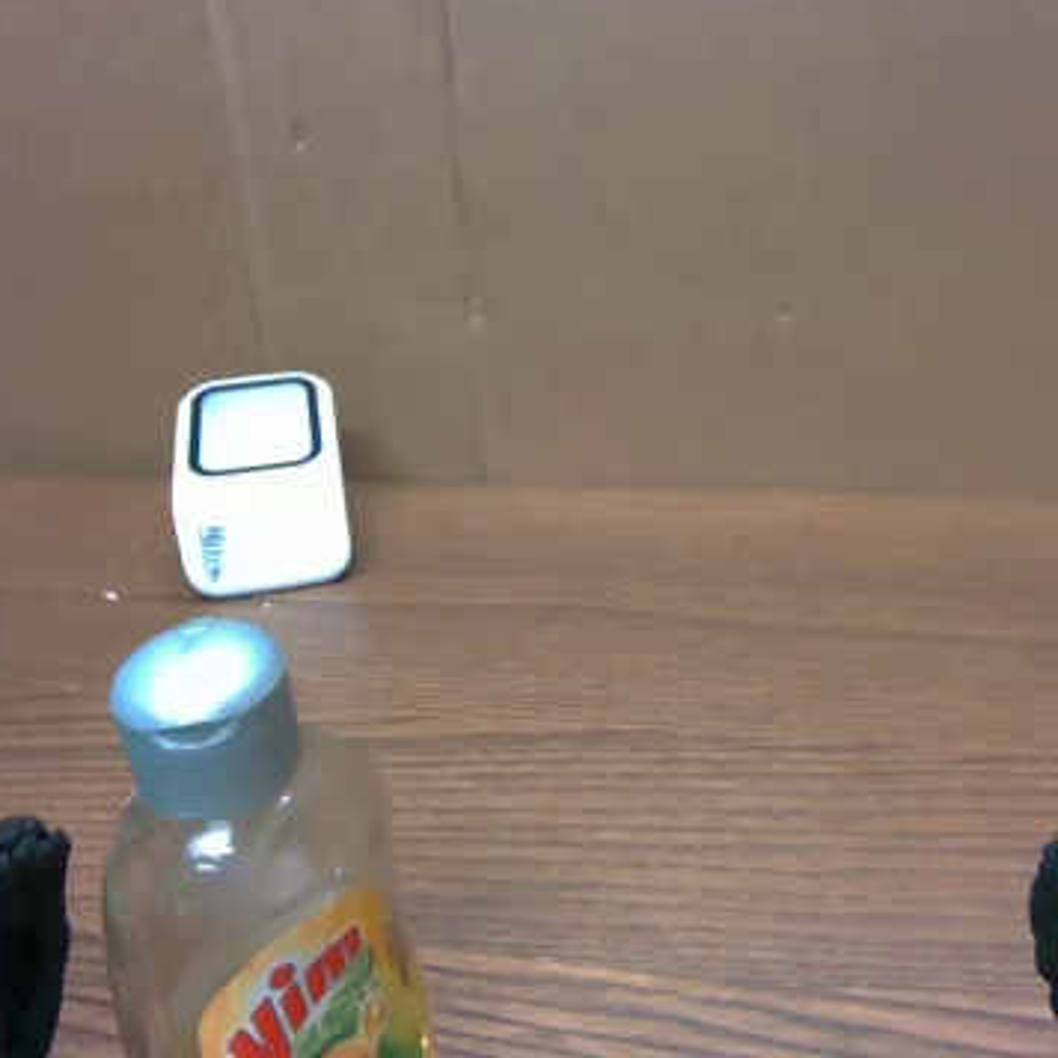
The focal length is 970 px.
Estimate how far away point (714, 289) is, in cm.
57.5
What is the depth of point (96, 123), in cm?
59.8
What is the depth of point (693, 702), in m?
0.42
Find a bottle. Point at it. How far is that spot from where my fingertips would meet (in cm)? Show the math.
Where the fingertips would meet: pixel (571, 873), depth ≈ 9.5 cm
Bottle: pixel (263, 964), depth ≈ 18.2 cm
Forward = object depth − fingertip depth = 18.2 − 9.5 = 8.7 cm
Right of the fingertips ≈ -5.9 cm
Down from the fingertips ≈ 5.0 cm
Total distance = √(forward² + right² + down²) = √(8.7² + (-5.9)² + 5.0²) = 11.6 cm
